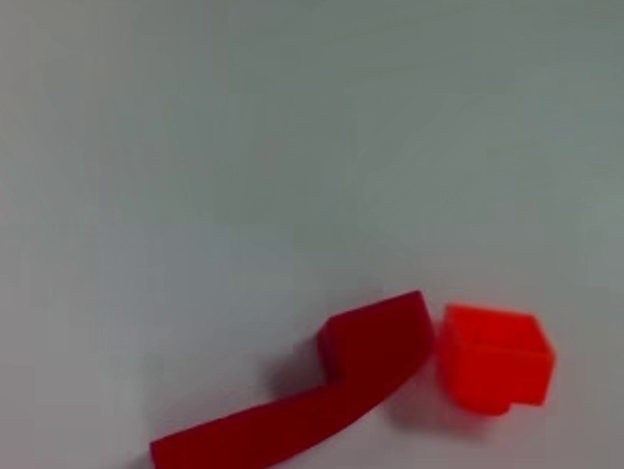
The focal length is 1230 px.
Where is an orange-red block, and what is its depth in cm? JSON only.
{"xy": [493, 352], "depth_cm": 19.0}
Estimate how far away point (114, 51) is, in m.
0.21
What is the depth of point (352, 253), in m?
0.21
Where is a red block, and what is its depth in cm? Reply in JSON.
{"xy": [378, 344], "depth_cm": 19.0}
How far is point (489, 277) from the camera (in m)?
0.21
